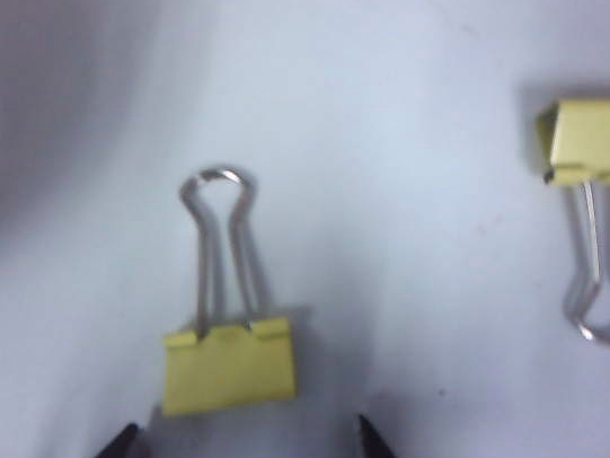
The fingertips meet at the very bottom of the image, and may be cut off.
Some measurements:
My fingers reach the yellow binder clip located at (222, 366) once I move 0.005 metres to the left, 0.010 metres up and 0.007 metres forward.
